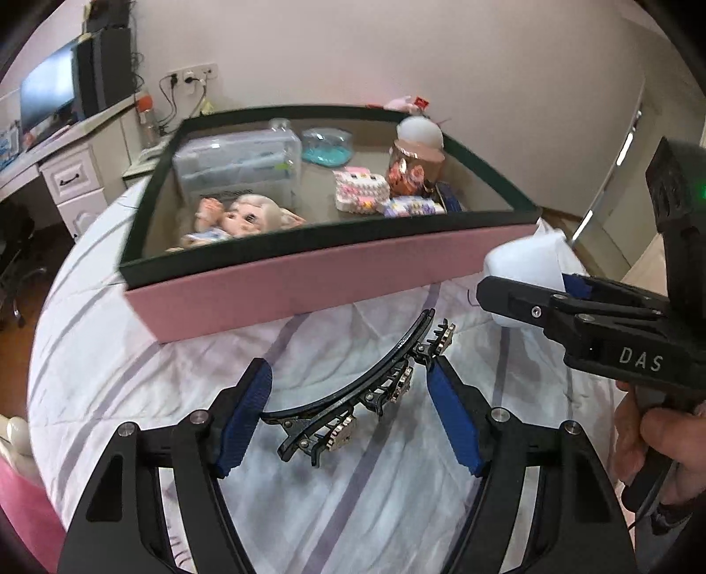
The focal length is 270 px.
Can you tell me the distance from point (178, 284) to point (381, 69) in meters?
1.414

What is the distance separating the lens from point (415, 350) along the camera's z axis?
11.3 cm

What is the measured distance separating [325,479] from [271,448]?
0.027 m

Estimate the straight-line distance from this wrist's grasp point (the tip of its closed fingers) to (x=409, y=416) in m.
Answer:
0.042

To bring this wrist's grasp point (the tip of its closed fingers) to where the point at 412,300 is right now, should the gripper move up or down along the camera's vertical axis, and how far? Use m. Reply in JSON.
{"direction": "up", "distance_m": 0.028}

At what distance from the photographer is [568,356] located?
0.235ft

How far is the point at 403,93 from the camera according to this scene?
1108 millimetres

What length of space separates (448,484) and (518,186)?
226.6cm

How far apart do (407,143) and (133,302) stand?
0.750 ft

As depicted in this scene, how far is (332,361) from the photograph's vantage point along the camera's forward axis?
0.136 m

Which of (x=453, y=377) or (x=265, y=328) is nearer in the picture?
(x=453, y=377)

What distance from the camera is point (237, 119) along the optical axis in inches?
9.37

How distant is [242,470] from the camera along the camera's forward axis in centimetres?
9.3

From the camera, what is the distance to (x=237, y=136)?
0.163m

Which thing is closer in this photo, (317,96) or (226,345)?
(226,345)

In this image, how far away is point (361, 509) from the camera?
0.293ft

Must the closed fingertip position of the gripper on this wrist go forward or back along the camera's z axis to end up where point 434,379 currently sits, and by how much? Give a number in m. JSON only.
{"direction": "back", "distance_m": 0.026}

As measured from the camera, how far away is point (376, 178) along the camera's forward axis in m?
0.204

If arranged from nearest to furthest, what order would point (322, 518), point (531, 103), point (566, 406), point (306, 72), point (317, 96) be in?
1. point (322, 518)
2. point (566, 406)
3. point (306, 72)
4. point (317, 96)
5. point (531, 103)

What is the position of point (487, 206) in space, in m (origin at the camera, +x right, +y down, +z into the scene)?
(0.133, -0.080, 0.225)

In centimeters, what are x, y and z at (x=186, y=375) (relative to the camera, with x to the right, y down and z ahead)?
(-8.2, 4.3, 11.7)

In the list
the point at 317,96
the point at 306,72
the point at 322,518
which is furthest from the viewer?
the point at 317,96

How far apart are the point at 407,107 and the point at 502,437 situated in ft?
4.394

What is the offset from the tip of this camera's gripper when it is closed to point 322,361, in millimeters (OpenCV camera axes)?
(-12, 1, 5)

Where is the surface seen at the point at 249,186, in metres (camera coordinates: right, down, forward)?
(-0.069, -0.074, 0.175)

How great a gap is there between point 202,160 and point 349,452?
19.5 cm

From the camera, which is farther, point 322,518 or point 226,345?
point 226,345
